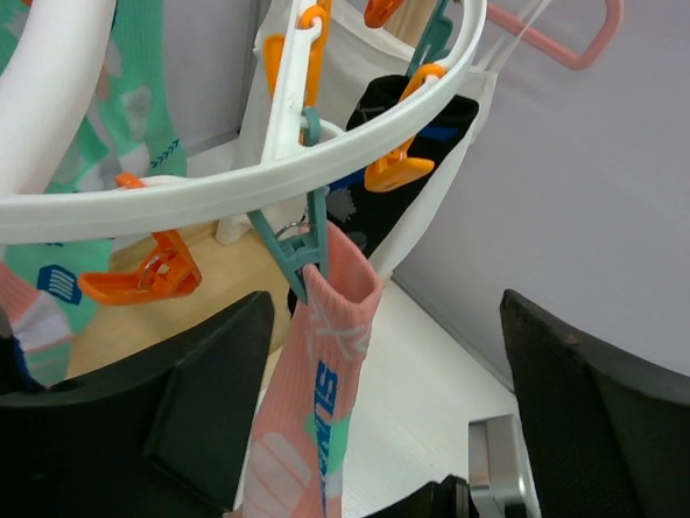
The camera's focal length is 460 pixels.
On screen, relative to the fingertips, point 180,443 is lower.
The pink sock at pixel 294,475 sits 14.2 cm from the gripper's fingertips.
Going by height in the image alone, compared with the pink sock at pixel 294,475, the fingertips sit higher.
